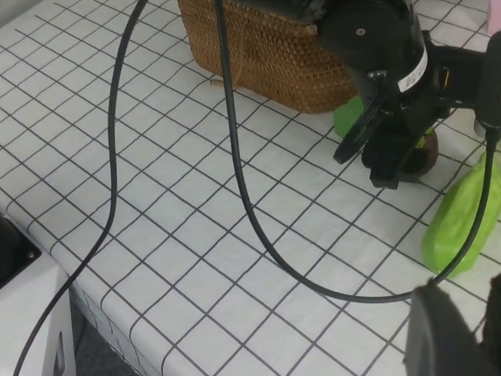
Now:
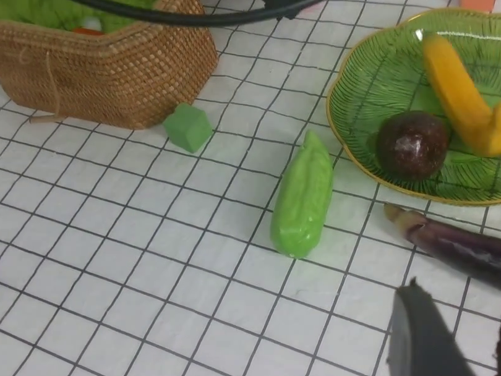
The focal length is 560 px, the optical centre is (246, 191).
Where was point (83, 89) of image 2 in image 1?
[267, 63]
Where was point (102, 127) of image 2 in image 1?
[271, 102]
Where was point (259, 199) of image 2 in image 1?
[413, 209]
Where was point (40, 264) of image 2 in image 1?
[191, 215]
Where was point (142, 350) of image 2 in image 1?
[269, 319]
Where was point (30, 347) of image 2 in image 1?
[169, 287]
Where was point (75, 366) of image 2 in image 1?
[205, 315]
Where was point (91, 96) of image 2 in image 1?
[272, 72]
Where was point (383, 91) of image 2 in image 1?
out of view
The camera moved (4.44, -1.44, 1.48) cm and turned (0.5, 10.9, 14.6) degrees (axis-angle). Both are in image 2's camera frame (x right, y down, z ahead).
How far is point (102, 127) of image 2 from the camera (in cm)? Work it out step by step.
In image 1: (271, 102)
Lens distortion: small
With the camera's turn undone = (271, 102) rotated by (-0.5, -10.9, -14.6) degrees = (142, 116)
Disparity in x = 142 − 102 = 40 px
Pixels from centre = 142 − 246 = -104 px
Depth = (focal length × move right − pixels from centre × move ahead) / disparity = (560 × 4.44 − (-104) × 1.48) / 40 = (2486.4 − (-153.92)) / 40 = 2640.32 / 40 = 66.0 cm
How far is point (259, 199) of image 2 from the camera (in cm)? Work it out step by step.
In image 1: (413, 209)
Lens distortion: small
With the camera's turn undone = (413, 209) rotated by (-0.5, -10.9, -14.6) degrees = (303, 185)
Disparity in x = 303 − 259 = 44 px
Pixels from centre = 303 − 246 = 57 px
Depth = (focal length × move right − pixels from centre × move ahead) / disparity = (560 × 4.44 − 57 × 1.48) / 44 = (2486.4 − 84.36) / 44 = 2402.04 / 44 = 54.6 cm
